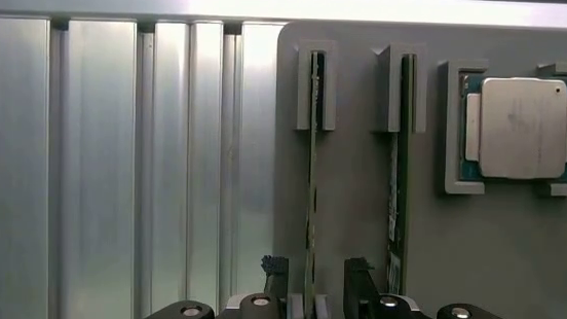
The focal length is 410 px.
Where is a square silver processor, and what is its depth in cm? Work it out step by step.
Position in the image: (523, 113)
Endpoints: (523, 78), (523, 178)
Apparent size = 178 - 78 = 100 px
Actual size: about 4.3 cm
Distance = focal length * actual size / apparent size = 410 * 4.3 / 100 = 17.6 cm
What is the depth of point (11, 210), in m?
0.184
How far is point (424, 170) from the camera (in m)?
0.183
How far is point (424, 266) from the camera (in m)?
0.184
